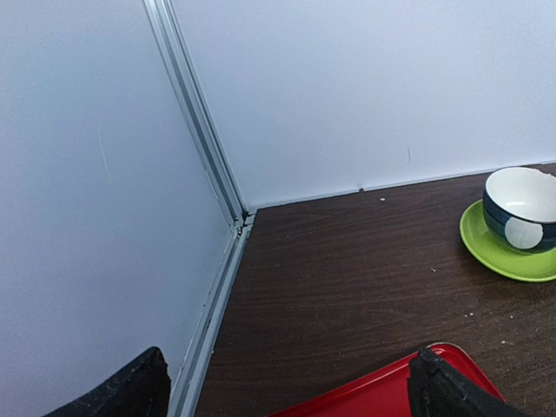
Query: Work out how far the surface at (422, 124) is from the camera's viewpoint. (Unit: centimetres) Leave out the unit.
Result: 41.4
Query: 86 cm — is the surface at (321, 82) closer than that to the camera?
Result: yes
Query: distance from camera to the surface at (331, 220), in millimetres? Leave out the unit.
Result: 414
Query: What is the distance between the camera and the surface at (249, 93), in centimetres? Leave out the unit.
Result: 42.3
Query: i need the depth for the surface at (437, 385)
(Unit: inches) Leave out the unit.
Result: 2.8
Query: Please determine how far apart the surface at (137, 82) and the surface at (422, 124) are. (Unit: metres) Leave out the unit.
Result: 0.418
